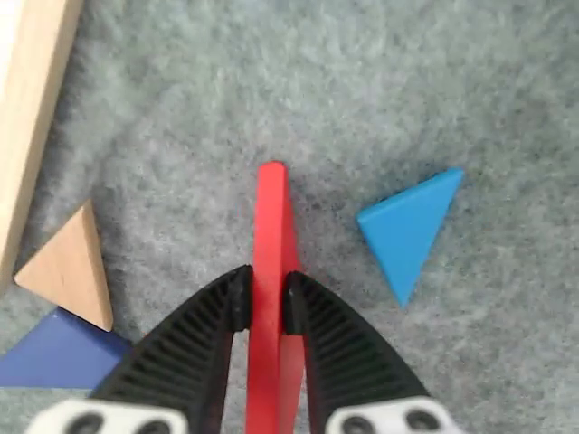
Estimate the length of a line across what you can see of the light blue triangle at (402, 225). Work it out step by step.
True span ≈ 2.4 cm
Endpoints: (364, 209), (434, 239)
Span in the image = √((434 − 364)² + (239 − 209)²) = 76 px
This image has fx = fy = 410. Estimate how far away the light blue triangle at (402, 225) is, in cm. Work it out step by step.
Depth = focal length × true span ÷ span in the image = 410 × 2.4 ÷ 76 = 12.9 cm
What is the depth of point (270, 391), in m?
0.113
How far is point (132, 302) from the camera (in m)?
0.144
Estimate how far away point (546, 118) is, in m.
0.124
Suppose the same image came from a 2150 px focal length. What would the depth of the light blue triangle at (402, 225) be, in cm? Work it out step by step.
Depth = focal length × true span ÷ span in the image = 2150 × 2.4 ÷ 76 = 67.9 cm
